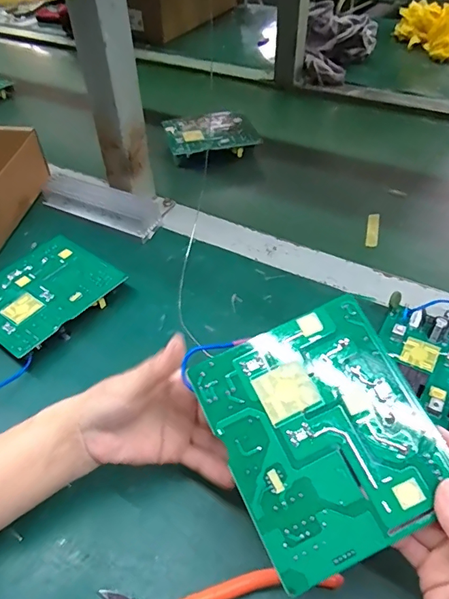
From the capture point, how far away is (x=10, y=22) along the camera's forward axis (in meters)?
1.199

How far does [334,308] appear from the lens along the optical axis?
285 millimetres

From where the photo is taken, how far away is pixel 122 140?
19.70 inches

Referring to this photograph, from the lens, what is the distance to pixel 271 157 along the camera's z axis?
654 millimetres

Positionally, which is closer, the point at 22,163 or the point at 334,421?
the point at 334,421

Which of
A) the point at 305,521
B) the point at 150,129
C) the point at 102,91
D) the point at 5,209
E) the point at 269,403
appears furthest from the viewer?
the point at 150,129

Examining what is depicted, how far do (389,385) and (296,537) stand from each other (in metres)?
0.100

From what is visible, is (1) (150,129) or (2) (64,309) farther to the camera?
(1) (150,129)

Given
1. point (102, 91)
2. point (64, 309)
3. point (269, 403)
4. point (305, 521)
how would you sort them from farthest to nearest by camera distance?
point (102, 91) > point (64, 309) > point (269, 403) > point (305, 521)

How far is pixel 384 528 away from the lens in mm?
237

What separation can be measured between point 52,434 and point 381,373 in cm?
21.1

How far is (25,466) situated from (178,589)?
0.409 feet

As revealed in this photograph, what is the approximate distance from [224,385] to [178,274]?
0.231 m

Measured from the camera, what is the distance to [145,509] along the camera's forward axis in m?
0.316

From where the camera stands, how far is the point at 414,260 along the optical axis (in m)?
0.526

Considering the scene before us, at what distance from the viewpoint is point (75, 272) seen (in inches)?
17.92

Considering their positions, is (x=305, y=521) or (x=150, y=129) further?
(x=150, y=129)

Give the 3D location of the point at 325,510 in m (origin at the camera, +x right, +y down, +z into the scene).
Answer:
(0.055, 0.114, 0.243)

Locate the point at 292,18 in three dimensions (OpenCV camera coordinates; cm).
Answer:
(11.0, -46.0, 75.9)

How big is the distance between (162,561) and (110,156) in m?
0.421

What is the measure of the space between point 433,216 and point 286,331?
0.377 m

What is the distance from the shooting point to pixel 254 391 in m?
0.268

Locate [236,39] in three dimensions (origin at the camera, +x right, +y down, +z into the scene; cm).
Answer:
(2.6, -58.5, 103.9)
